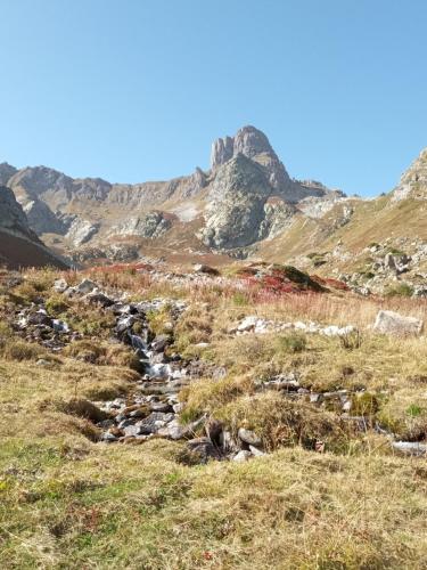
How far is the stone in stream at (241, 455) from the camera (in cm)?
743.0
